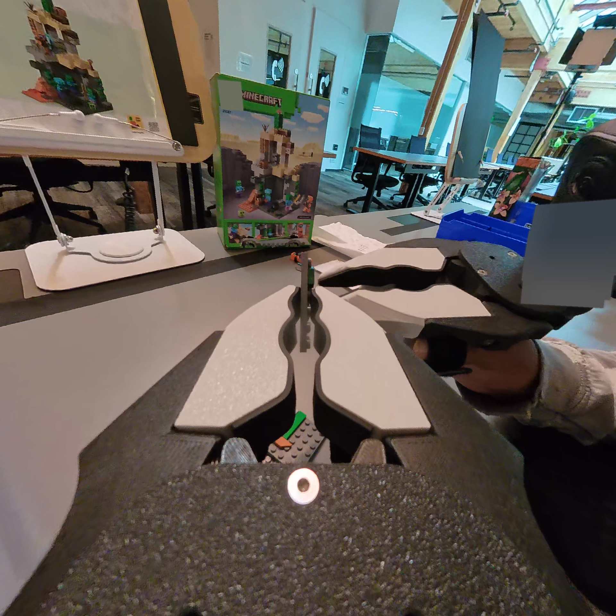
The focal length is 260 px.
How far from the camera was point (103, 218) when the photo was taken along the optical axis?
2169 mm

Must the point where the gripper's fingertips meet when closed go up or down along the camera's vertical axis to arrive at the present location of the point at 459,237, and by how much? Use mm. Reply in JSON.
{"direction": "up", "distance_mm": 168}

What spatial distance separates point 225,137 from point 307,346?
1.410 feet

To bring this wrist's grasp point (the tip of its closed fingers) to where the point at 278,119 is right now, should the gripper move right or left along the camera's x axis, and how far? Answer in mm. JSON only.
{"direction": "left", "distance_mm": 49}

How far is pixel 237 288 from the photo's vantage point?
41.2cm

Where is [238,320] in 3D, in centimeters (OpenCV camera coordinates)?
(-2.7, 0.5, 10.0)

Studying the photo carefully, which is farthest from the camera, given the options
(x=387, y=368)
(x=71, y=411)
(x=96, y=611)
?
(x=71, y=411)

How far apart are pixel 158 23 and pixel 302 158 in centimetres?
25.9

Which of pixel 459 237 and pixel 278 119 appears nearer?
pixel 278 119

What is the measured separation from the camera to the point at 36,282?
1.122ft

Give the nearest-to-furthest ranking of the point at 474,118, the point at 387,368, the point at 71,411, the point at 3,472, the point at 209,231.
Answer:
the point at 387,368, the point at 3,472, the point at 71,411, the point at 209,231, the point at 474,118

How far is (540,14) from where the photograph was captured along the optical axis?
14.150ft

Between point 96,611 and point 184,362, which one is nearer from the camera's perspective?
point 96,611

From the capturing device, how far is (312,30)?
4207 mm

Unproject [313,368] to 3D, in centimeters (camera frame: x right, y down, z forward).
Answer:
(0.6, 7.1, 30.4)

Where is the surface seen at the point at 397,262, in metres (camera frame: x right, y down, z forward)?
(0.060, -0.030, 0.173)

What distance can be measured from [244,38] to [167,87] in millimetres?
4972

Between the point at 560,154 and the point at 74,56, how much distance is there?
7.13m

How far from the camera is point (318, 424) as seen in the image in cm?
7.6

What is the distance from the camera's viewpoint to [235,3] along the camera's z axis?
3468 millimetres

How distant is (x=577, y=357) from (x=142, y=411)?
0.891 feet

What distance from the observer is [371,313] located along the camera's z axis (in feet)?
0.48

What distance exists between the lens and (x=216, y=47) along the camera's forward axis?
3.62 m

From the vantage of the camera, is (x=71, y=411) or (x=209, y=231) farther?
(x=209, y=231)

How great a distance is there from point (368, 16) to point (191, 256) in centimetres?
664.1

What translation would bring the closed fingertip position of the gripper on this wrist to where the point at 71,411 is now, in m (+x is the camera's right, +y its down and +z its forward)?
(-0.202, 0.098, 0.078)

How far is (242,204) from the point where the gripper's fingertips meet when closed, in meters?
0.41
